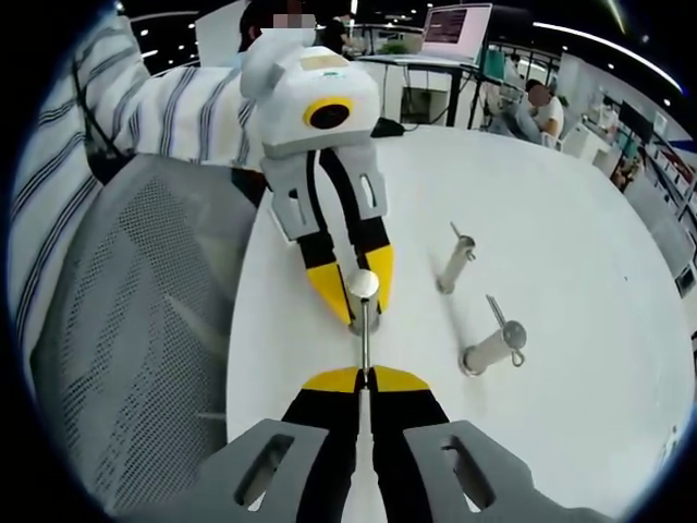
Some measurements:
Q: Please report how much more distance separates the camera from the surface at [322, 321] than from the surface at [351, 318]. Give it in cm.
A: approximately 2.8 cm
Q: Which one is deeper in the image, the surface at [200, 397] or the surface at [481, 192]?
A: the surface at [481, 192]
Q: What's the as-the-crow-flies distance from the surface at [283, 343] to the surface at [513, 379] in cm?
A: approximately 19.9 cm
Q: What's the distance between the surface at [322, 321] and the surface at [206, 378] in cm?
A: approximately 13.4 cm
